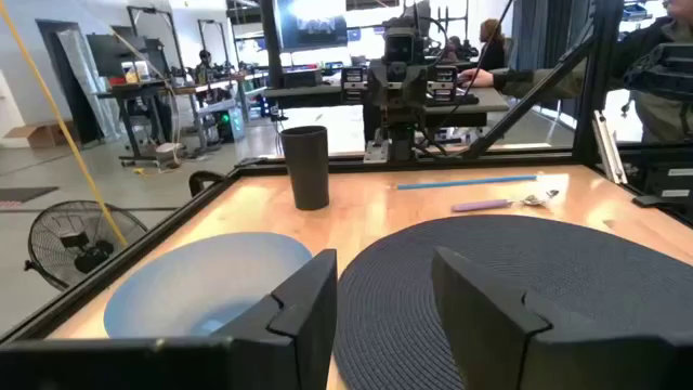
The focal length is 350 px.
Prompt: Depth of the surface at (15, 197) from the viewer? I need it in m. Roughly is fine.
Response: It's roughly 3.49 m from the lens.

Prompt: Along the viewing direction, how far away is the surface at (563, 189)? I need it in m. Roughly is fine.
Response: Depth: 0.60 m.

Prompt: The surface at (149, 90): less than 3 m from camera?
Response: no

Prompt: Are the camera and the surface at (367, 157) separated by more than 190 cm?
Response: no

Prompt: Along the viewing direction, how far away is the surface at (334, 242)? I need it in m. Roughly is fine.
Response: About 0.50 m from the camera.

